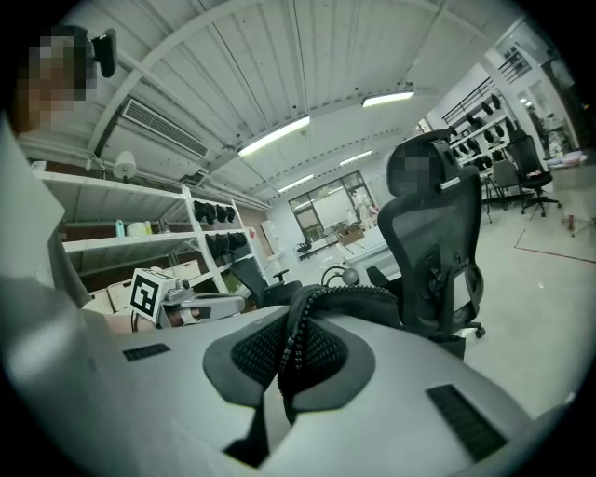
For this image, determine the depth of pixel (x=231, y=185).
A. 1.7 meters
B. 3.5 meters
B.
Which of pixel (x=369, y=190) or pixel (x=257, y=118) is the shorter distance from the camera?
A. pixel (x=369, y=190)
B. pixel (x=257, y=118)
B.
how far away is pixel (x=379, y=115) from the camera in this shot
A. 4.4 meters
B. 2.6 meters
B.
